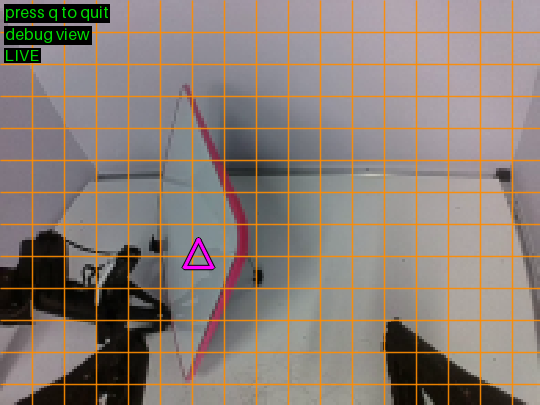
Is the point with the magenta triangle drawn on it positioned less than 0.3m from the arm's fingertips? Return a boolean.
True
